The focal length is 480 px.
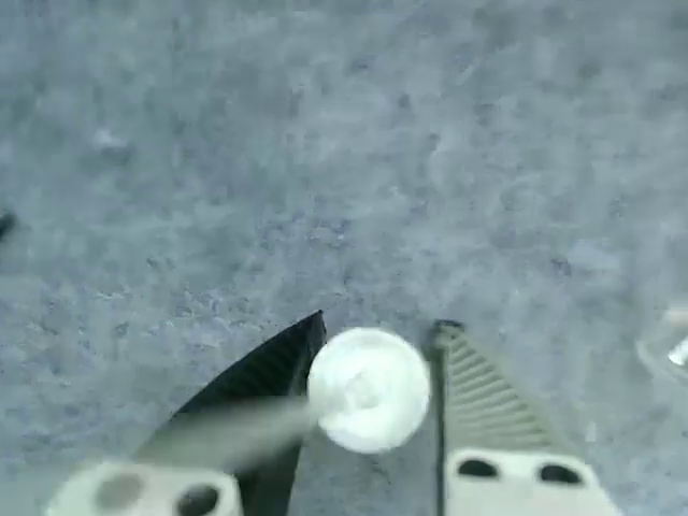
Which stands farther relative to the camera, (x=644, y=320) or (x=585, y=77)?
(x=644, y=320)

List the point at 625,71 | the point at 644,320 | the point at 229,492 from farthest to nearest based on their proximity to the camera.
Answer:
the point at 644,320 → the point at 625,71 → the point at 229,492

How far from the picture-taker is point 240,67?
0.110 m

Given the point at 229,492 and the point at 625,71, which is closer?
the point at 229,492

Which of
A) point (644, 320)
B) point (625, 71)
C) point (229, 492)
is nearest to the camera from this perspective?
point (229, 492)

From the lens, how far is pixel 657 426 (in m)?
0.137

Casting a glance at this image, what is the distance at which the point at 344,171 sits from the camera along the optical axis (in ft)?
0.383

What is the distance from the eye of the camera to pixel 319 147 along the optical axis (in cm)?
11.5

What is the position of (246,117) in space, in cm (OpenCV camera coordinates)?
(-2.2, -3.2, 11.4)

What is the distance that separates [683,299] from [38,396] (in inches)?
7.25

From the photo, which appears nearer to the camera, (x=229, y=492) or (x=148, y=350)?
(x=229, y=492)

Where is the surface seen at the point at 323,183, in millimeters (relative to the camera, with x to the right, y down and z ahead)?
(-5, -18, 118)

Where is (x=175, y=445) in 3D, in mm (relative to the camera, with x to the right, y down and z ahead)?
(-29, 33, 84)

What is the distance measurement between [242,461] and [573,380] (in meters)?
0.094

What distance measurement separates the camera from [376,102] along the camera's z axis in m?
0.110

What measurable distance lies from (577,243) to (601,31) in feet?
0.155

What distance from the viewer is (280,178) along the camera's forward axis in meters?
0.119

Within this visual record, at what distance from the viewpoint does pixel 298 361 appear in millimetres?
113

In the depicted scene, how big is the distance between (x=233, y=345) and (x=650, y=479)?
0.130 metres

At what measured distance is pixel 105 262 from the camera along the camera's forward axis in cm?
13.1

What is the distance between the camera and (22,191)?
125 millimetres

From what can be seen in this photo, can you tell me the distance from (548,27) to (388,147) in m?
0.041

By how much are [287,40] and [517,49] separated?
0.050 meters
